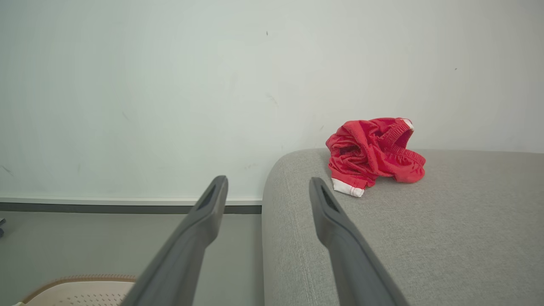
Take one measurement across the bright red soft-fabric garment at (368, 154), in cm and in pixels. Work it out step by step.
Physical size ≈ 14.4 cm
Edge pixels: (328, 165), (405, 145)
Apparent size = √((405 − 328)² + (165 − 145)²) = 80 px
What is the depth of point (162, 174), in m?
0.71
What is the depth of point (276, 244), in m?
0.34
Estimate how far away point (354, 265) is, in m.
0.06
